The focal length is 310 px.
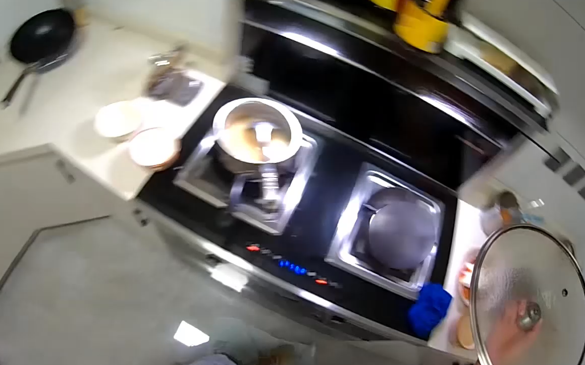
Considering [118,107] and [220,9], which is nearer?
[220,9]

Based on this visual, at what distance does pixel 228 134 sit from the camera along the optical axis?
2.431 ft

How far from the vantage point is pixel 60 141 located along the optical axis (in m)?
0.725

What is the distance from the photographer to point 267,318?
1.348 metres

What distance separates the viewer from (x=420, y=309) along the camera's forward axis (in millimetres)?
766

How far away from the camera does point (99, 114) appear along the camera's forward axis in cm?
74.8

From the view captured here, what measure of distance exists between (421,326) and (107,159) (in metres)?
0.969

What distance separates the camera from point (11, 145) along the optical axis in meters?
0.685

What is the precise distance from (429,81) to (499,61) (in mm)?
235

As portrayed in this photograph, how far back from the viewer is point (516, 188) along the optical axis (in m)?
1.032

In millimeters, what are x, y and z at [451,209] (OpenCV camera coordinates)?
(524, 99, 924)

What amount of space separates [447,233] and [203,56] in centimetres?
95.1

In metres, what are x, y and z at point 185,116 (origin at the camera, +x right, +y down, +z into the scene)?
(-0.309, -0.191, 0.849)

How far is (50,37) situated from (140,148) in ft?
2.371

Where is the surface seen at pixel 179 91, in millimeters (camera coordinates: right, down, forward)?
(-345, -282, 885)

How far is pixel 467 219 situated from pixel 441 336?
15.46 inches

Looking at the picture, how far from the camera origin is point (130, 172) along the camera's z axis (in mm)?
724

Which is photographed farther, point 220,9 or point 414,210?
point 414,210

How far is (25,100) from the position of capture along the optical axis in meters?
0.770

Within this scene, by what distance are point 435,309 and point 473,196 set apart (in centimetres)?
42.3
